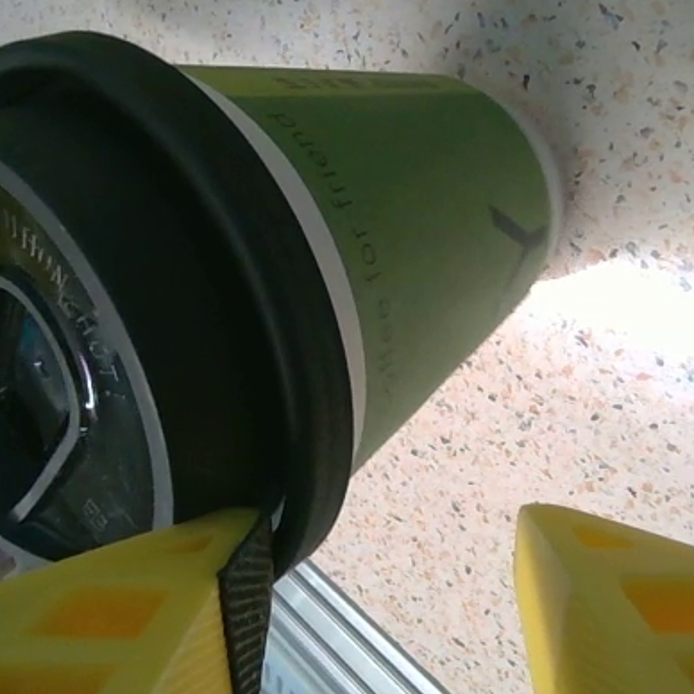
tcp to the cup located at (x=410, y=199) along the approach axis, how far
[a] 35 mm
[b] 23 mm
[a]
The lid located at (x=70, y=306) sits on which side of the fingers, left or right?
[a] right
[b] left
[b]
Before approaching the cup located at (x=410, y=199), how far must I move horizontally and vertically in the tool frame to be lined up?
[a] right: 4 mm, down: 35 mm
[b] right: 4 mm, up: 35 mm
[b]
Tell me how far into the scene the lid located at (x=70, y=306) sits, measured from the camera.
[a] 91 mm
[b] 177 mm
[a]
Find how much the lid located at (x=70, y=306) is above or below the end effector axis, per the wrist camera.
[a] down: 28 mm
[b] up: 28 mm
[b]
